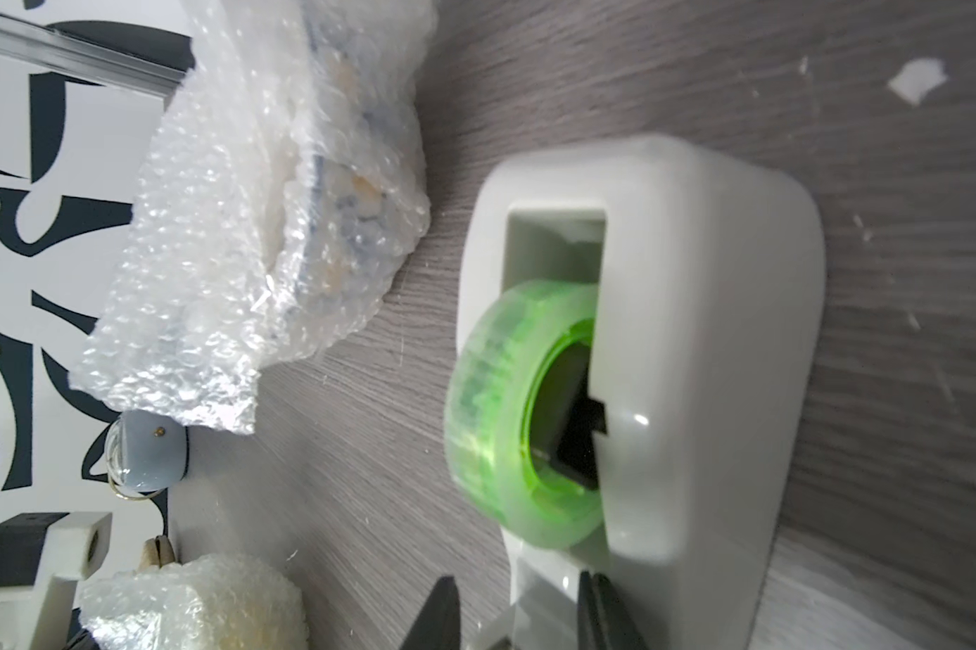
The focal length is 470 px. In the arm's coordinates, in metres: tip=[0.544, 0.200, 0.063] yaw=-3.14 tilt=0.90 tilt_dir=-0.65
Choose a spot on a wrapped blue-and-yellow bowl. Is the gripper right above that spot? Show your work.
Wrapped blue-and-yellow bowl: pixel (333, 194)
Where the gripper would land: (567, 580)
Offset right in the picture ≈ -0.072 m
Offset up in the picture ≈ 0.087 m
Picture right, in the arm's axes = (cos(yaw), sin(yaw)) = (cos(-3.14), sin(-3.14)) = (-1.000, -0.002)
Picture up, in the arm's axes = (-sin(yaw), cos(yaw)) = (0.002, -1.000)
Move = offset right × picture right + offset up × picture up = -0.072 × (-1.000, -0.002) + 0.087 × (0.002, -1.000) = (0.072, -0.087) m
New position = tip + move = (0.544, 0.200) + (0.072, -0.087) = (0.616, 0.113) m
Distance to move = √(0.072² + (-0.087)²) = 0.113 m
Lined up (within 0.02 m)? 0.113 ≥ 0.02, so no
